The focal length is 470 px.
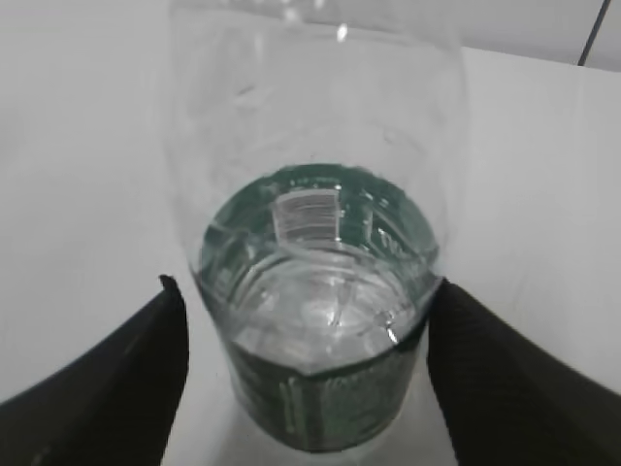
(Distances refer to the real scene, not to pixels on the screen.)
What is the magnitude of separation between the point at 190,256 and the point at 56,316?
0.058 m

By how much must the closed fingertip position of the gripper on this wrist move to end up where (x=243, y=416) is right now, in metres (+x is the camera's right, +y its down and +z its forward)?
(-0.023, 0.044, 0.044)

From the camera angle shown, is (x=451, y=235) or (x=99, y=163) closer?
(x=451, y=235)

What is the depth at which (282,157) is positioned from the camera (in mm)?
269

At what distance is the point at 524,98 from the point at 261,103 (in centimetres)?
16.6

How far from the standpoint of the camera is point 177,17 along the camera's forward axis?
40.7cm

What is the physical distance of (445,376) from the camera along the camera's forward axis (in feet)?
0.359

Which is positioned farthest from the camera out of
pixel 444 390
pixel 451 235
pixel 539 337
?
pixel 451 235

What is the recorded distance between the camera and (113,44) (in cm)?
37.6

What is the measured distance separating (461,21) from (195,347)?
296 millimetres

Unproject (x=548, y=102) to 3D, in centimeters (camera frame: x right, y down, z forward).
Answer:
(14.6, -7.0, 29.7)

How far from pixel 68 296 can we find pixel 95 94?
17.0cm

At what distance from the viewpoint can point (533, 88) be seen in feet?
1.008

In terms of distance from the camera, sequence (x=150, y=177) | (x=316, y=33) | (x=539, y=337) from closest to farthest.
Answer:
(x=539, y=337), (x=150, y=177), (x=316, y=33)

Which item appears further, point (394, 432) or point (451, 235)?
point (451, 235)

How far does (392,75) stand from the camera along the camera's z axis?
0.328 meters

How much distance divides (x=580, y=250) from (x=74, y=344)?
21.7 cm

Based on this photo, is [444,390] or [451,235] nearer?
[444,390]

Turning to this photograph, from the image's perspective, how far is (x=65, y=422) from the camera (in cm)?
6.7

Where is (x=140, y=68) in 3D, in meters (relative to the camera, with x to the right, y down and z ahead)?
(-0.125, -0.106, 0.346)

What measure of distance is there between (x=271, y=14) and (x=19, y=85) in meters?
0.197

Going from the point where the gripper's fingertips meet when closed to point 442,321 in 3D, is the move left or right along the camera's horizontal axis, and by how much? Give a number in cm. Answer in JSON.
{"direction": "right", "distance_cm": 3.1}

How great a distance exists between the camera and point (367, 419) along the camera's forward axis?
0.112 metres

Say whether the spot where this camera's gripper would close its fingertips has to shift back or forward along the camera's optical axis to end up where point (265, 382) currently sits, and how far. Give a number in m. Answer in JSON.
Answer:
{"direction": "back", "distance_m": 0.021}

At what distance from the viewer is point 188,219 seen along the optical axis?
235mm

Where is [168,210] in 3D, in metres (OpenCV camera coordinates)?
(-0.073, -0.003, 0.240)

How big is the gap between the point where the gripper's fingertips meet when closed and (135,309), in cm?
10.7
